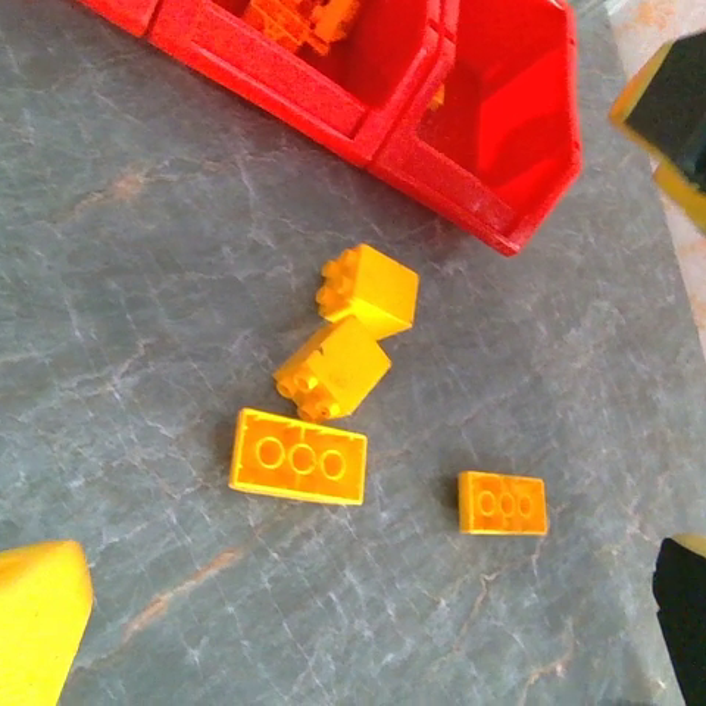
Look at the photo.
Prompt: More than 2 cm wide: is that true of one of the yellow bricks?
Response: yep

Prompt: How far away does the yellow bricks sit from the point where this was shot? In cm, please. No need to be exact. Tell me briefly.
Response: Looks like 25 cm.

